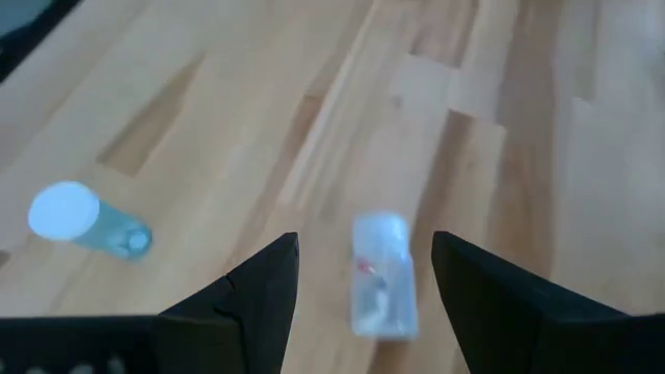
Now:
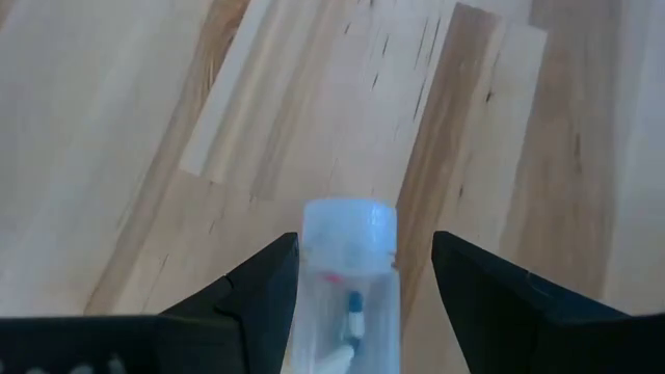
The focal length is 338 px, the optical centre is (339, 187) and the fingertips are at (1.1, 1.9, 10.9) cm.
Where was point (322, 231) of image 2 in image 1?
[361, 237]
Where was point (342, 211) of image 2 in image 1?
[373, 223]
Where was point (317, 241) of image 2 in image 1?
[358, 245]
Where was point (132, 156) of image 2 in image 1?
[248, 193]
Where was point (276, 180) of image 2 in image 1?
[337, 210]
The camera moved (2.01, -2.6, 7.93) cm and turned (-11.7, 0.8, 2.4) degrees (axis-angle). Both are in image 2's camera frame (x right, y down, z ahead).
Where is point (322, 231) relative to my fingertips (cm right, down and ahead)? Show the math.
Same point in image 1: (361, 237)
Lens distortion: small
Without the rotation = (361, 237) rotated by (11.7, -0.8, -2.4) degrees = (357, 167)
Disparity in y = 167 - 231 = -64 px
Pixels from centre = 167 - 187 = -20 px
Depth = (focal length × move down - pixels from centre × move ahead) / disparity = (338 × (-2.6) - (-20) × 7.93) / (-64) = (-878.8 - (-158.6)) / (-64) = -720.2 / (-64) = 11.3 cm
Right of the camera = (x - centre x) × depth / focal length = (322 - 339) × 11.3 / 338 = -0.6 cm
Down from the camera = (y - centre y) × depth / focal length = (231 - 187) × 11.3 / 338 = 1.5 cm
From the fingertips = (right, down, depth) - fingertips = (-0.6, 1.5, 11.3) - (1.1, 1.9, 10.9) = (-1.7, -0.4, 0.4) cm
Would closing now pinch that exact spot? yes
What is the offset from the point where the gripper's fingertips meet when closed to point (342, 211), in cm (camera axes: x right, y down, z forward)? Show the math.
Same point in image 1: (373, 223)
Lens distortion: small
Without the rotation = (373, 223) rotated by (11.7, -0.8, -2.4) degrees = (368, 152)
Disparity in y = 152 - 211 = -59 px
Pixels from centre = 152 - 187 = -35 px
Depth = (focal length × move down - pixels from centre × move ahead) / disparity = (338 × (-2.6) - (-35) × 7.93) / (-59) = (-878.8 - (-277.55)) / (-59) = -601.25 / (-59) = 10.2 cm
Right of the camera = (x - centre x) × depth / focal length = (342 - 339) × 10.2 / 338 = 0.1 cm
Down from the camera = (y - centre y) × depth / focal length = (211 - 187) × 10.2 / 338 = 0.7 cm
From the fingertips = (right, down, depth) - fingertips = (0.1, 0.7, 10.2) - (1.1, 1.9, 10.9) = (-1.0, -1.2, -0.7) cm
Would closing now pinch that exact spot? maybe
